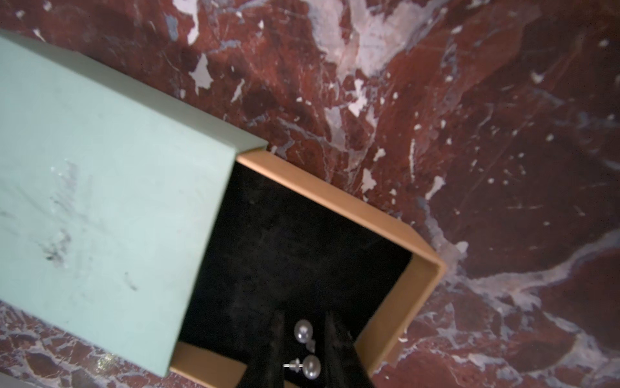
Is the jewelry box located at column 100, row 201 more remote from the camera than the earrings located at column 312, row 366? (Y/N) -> N
